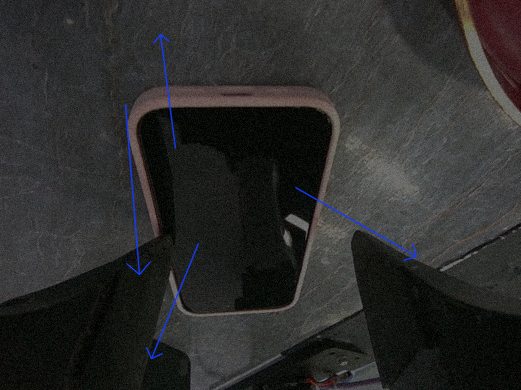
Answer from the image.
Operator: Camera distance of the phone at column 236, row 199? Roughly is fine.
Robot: 0.14 metres
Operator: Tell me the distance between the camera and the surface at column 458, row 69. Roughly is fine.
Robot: 0.12 metres
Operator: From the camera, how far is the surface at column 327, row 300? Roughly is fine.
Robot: 0.24 metres
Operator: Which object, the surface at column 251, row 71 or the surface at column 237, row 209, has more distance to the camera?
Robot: the surface at column 237, row 209
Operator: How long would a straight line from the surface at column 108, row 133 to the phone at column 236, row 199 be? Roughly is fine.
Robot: 0.06 metres
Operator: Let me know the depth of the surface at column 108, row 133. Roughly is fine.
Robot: 0.12 metres
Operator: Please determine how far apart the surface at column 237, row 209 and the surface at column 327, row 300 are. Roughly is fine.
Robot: 0.14 metres
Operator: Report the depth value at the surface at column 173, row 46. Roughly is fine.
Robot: 0.10 metres
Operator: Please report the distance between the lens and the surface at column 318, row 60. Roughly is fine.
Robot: 0.11 metres
